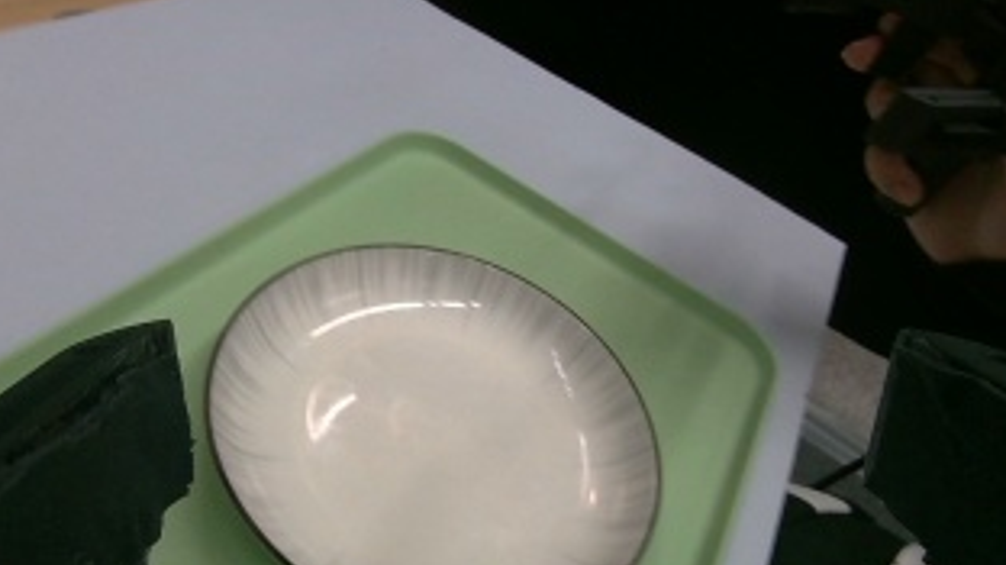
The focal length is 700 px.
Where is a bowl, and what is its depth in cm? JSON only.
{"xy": [433, 437], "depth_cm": 29.7}
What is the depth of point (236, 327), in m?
0.272
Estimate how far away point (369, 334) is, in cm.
31.8
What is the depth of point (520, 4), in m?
1.012
